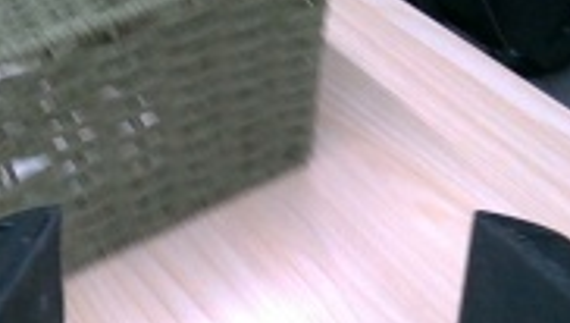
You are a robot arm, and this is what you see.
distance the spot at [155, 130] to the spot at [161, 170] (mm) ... 24
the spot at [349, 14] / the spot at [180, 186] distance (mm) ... 194
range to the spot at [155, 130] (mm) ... 276
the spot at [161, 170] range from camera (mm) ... 293
